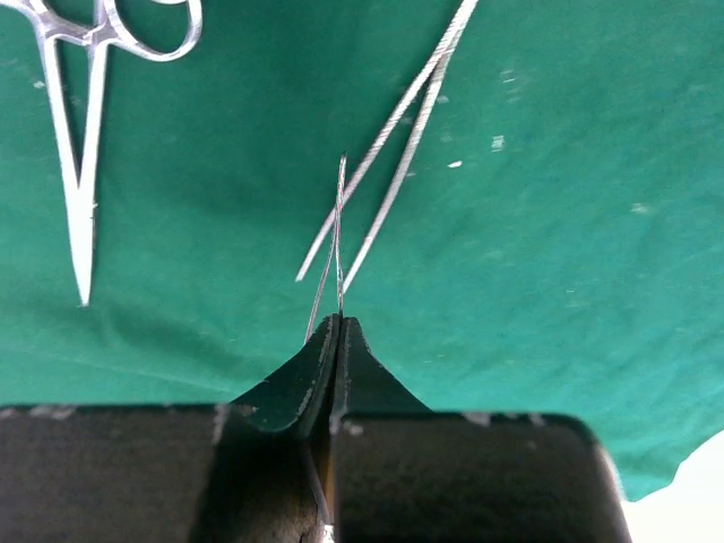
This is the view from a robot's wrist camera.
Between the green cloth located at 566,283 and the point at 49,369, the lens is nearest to the green cloth located at 566,283.
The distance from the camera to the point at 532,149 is 0.158 m.
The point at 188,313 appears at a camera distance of 0.215 m.
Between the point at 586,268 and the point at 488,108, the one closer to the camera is the point at 488,108.
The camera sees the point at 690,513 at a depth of 0.354 m.
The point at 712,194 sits 0.167 m from the camera.
